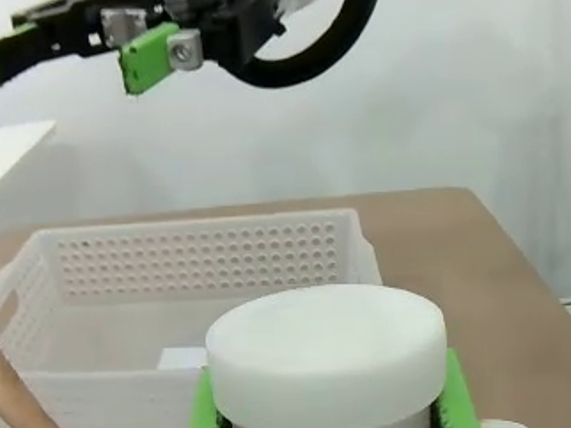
Measured from the camera, the farther of the spot at pixel (309,245) and the spot at pixel (80,400) is the spot at pixel (309,245).
From where the picture was taken, the spot at pixel (31,340) is about 48.9 cm away.
The spot at pixel (531,338) sits 46.7 cm from the camera.
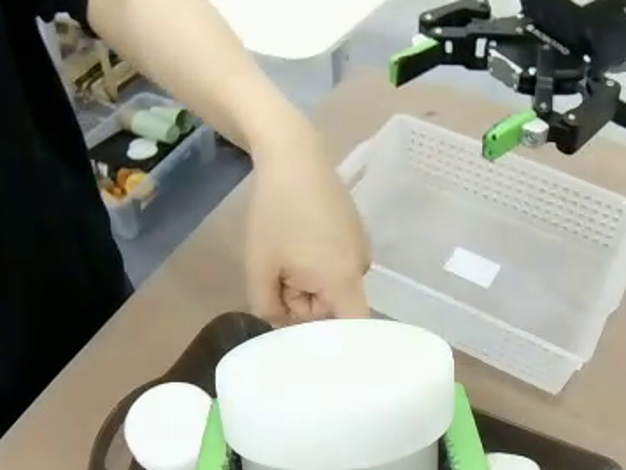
Measured from the camera, the farther of the spot at pixel (127,95) and the spot at pixel (190,46) is the spot at pixel (127,95).
From where the picture was taken, the spot at pixel (376,192) is about 70.2 cm away.
The spot at pixel (128,85) sits 253.9 cm from the camera.
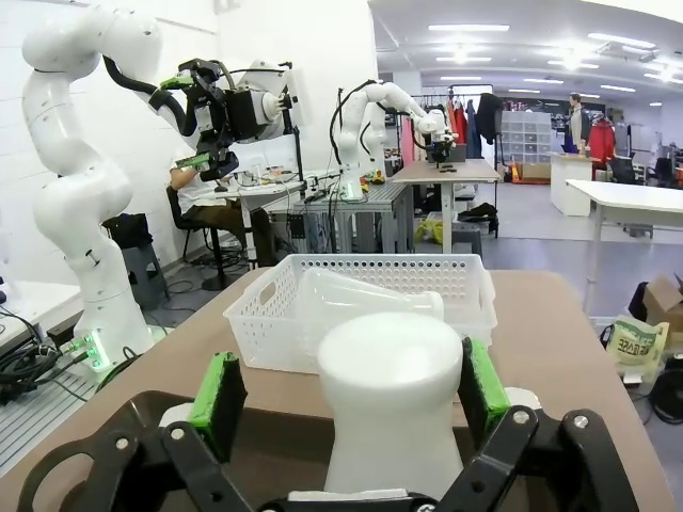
Measured from the camera, the farther of the spot at pixel (17,182) and the spot at pixel (474,70) is the spot at pixel (474,70).
From where the picture was taken, the spot at pixel (438,21) is about 420.7 cm away.
The spot at pixel (404,405) sits 10.8 cm from the camera.
